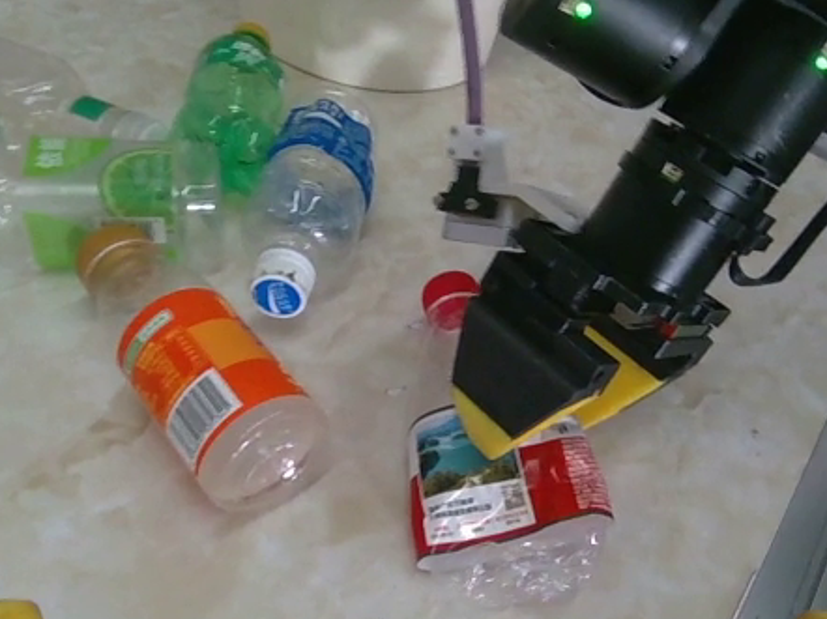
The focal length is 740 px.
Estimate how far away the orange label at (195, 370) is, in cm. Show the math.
Actual size ≈ 5.3 cm
Endpoints: (147, 406), (250, 331)
Apparent size = sqrt((250 - 147)^2 + (406 - 331)^2) = 127 px
Distance from the camera = focal length * actual size / apparent size = 740 * 5.3 / 127 = 30.9 cm
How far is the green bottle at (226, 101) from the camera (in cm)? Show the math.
Actual size ≈ 5.8 cm
Endpoints: (188, 88), (280, 121)
Apparent size = sqrt((280 - 188)^2 + (121 - 88)^2) = 98 px
Distance from the camera = focal length * actual size / apparent size = 740 * 5.8 / 98 = 43.8 cm
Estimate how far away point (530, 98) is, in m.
0.617
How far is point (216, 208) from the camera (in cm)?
38.9
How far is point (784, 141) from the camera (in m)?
0.230
